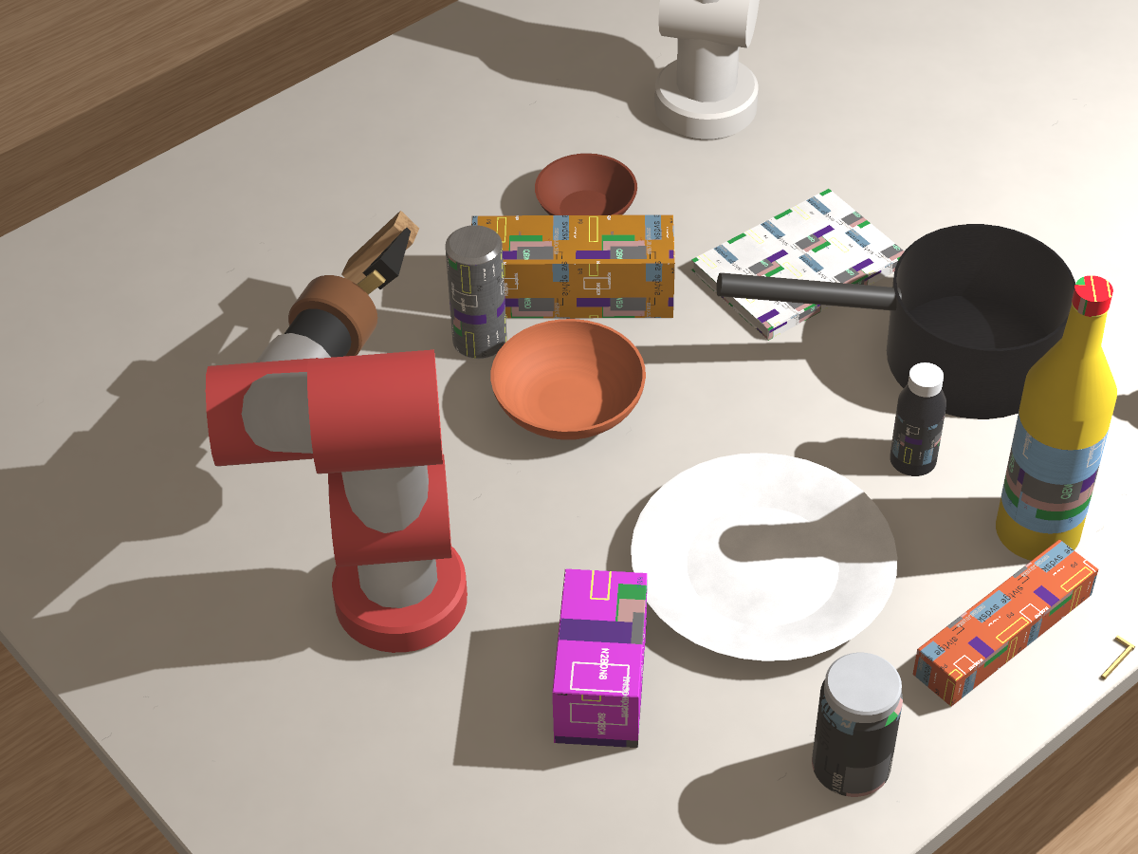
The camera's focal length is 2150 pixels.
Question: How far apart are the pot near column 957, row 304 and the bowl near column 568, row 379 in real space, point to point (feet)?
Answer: 1.3 feet

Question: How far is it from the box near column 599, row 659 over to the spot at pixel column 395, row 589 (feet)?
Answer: 0.6 feet

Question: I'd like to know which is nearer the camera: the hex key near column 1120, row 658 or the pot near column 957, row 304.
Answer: The hex key

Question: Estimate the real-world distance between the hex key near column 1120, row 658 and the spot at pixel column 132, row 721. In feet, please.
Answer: 2.8 feet

